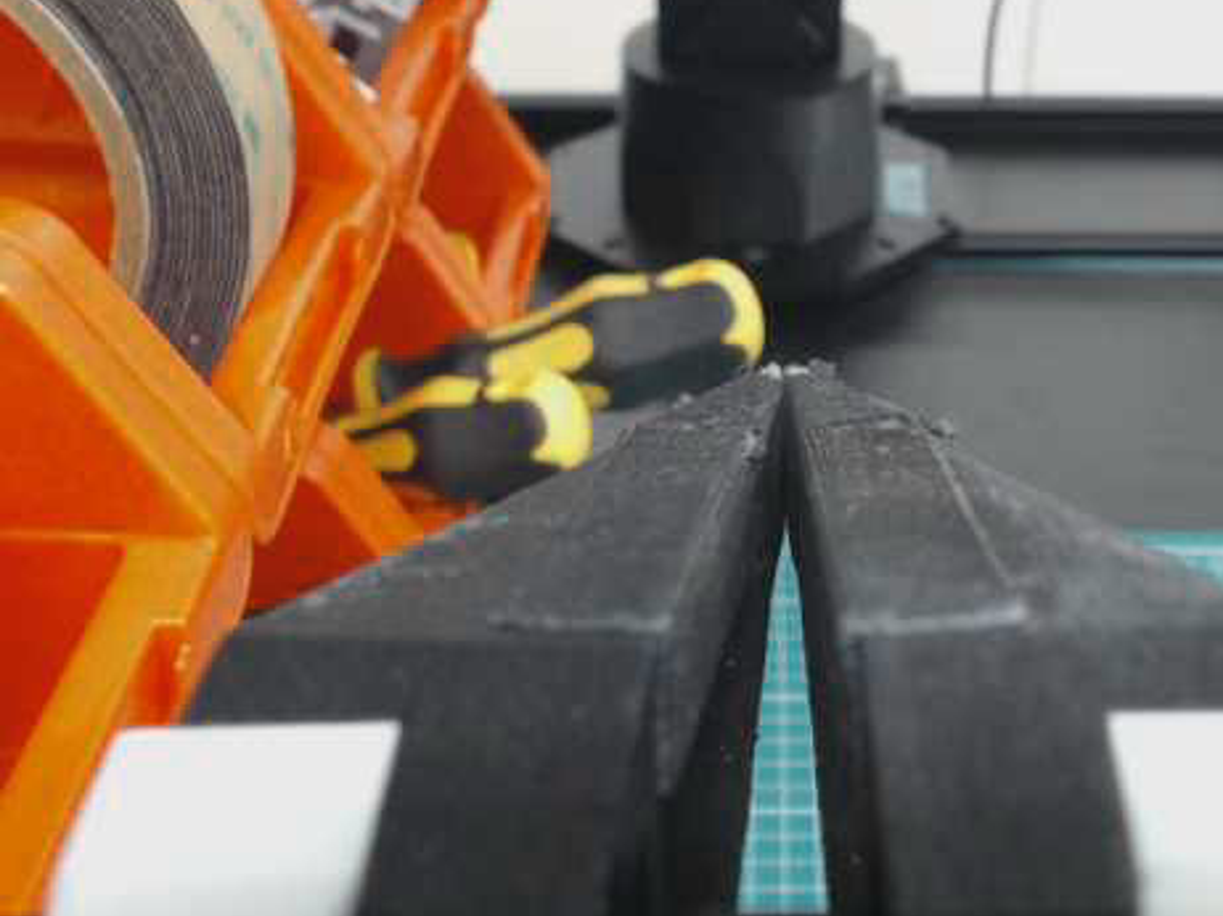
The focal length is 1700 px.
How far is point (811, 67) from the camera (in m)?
0.79
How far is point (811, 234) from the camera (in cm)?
79.4
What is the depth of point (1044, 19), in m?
1.95
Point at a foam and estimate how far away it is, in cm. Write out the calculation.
Position in the image: (144, 83)
Endpoints: (67, 85), (259, 3)
Size in the image = sqrt((259 - 67)^2 + (85 - 3)^2) = 209 px
True size: about 3.1 cm
Distance = focal length * true size / size in the image = 1700 * 3.1 / 209 = 25.2 cm
